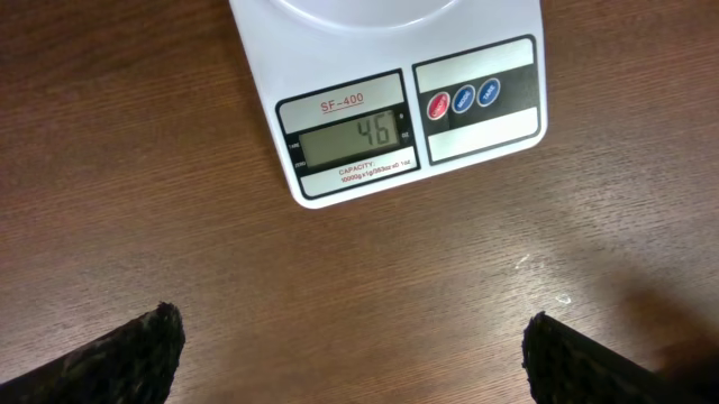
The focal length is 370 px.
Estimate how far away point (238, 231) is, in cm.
22.0
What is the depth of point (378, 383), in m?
0.253
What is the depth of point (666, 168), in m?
0.240
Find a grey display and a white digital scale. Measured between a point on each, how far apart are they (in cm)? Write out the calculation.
Grey display: at (365, 134), depth ≈ 19.7 cm
White digital scale: at (400, 82), depth ≈ 19.0 cm
Offset across the image ≈ 3.2 cm
Depth offset = 19.7 − 19.0 = 0.7 cm
Distance = √(offset across the image² + depth offset²) = √(3.2² + 0.7²) = 3.3 cm
